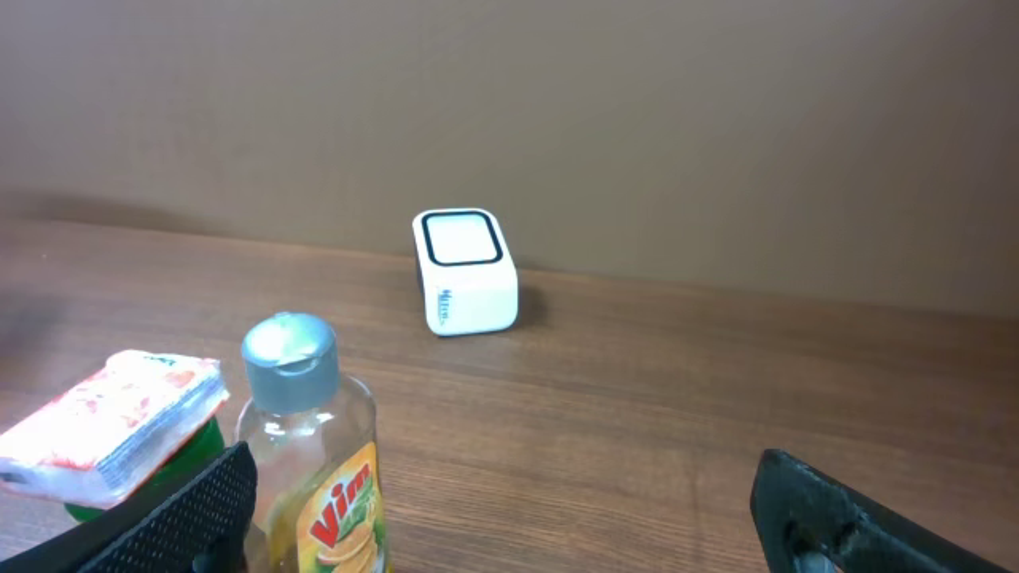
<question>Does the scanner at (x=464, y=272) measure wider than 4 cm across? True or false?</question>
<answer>True</answer>
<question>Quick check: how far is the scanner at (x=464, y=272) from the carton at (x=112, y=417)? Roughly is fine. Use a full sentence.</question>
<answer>Going straight from the scanner at (x=464, y=272) to the carton at (x=112, y=417) covers 31 cm.</answer>
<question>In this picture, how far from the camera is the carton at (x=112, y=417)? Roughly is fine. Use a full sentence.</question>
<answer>The carton at (x=112, y=417) sits 21 cm from the camera.</answer>
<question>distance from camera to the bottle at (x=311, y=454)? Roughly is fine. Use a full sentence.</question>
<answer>From where the picture was taken, the bottle at (x=311, y=454) is about 19 cm away.</answer>
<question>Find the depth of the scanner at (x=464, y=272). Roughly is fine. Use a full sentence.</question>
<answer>In camera coordinates, the scanner at (x=464, y=272) has a depth of 48 cm.</answer>
